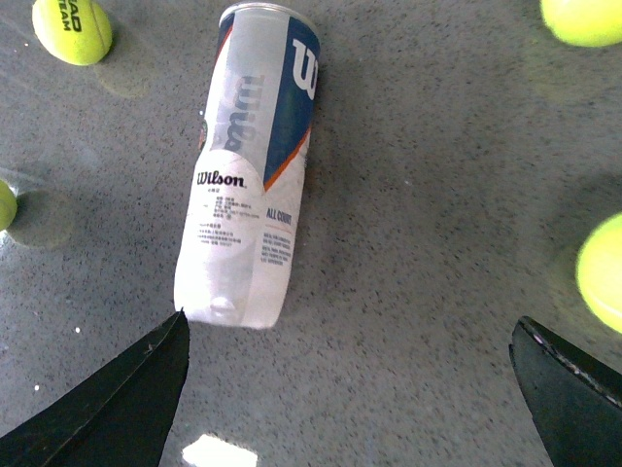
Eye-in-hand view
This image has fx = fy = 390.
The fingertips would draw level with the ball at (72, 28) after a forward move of 310 millimeters.
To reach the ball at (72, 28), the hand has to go left.
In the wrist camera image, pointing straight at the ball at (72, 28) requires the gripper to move up.
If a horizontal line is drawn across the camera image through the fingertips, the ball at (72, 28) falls above it.
